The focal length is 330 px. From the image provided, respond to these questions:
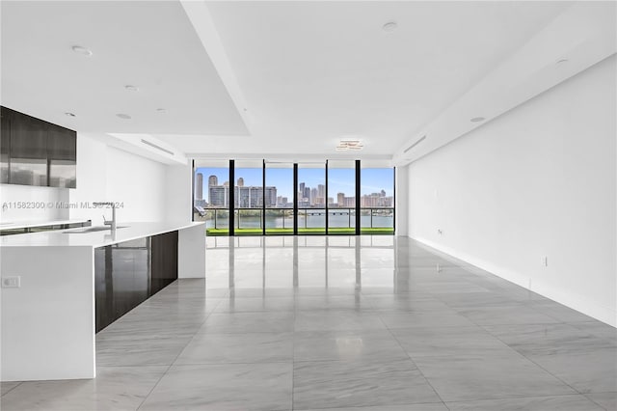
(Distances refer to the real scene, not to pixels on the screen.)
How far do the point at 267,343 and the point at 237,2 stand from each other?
2868 mm

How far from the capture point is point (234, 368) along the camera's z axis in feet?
7.61

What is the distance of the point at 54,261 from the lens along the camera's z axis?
7.22ft

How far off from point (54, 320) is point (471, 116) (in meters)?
5.63

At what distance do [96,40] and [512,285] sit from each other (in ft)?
18.3

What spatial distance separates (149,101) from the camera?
13.2ft

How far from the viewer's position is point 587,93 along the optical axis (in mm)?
3461

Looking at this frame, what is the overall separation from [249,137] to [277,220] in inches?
172

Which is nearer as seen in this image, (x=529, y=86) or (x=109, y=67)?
(x=109, y=67)

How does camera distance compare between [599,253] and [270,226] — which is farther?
[270,226]

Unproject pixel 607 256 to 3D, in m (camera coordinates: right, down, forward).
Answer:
(2.96, 0.50, 3.21)

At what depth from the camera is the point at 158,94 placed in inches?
148

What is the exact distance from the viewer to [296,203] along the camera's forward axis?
38.8 ft

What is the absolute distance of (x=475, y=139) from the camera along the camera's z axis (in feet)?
19.8

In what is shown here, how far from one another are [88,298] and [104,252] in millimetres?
902

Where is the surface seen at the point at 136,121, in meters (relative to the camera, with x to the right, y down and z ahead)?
(-2.62, -1.28, 4.95)

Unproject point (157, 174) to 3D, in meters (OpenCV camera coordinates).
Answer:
(-4.87, -1.01, 10.49)

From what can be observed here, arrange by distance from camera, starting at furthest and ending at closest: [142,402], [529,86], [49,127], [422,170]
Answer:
[422,170] → [49,127] → [529,86] → [142,402]

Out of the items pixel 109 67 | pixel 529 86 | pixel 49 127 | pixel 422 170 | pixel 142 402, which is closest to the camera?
pixel 142 402

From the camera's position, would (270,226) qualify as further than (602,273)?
Yes

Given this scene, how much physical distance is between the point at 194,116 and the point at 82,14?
2459mm

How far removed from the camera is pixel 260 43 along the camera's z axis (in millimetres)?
3406

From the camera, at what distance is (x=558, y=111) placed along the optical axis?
3893 millimetres
